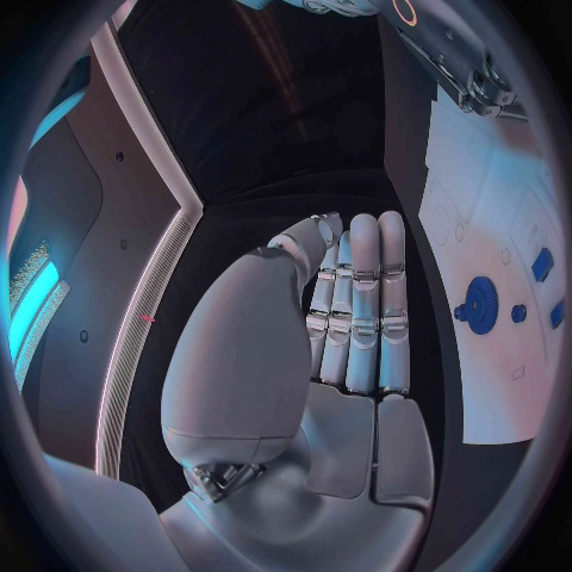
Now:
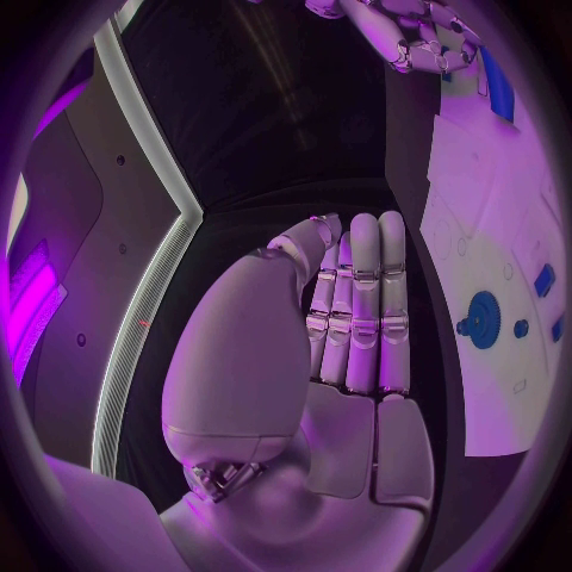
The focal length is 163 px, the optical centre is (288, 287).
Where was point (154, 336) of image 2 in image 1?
[156, 331]
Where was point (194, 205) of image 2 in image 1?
[194, 199]
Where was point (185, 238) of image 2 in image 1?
[185, 233]
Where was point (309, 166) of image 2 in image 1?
[308, 157]
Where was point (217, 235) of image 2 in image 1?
[217, 228]
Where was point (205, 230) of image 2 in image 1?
[205, 223]
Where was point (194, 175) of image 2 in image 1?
[194, 169]
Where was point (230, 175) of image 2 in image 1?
[230, 168]
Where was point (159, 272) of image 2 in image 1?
[159, 267]
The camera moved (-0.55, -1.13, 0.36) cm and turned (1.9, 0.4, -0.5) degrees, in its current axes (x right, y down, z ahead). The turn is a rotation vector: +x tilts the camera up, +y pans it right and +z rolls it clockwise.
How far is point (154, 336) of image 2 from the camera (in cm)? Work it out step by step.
In image 1: (156, 331)
Lens distortion: too large to triangulate
Depth ≈ 138.9 cm
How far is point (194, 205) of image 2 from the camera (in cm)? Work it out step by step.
In image 1: (194, 199)
Lens distortion: too large to triangulate
Depth ≈ 211.2 cm
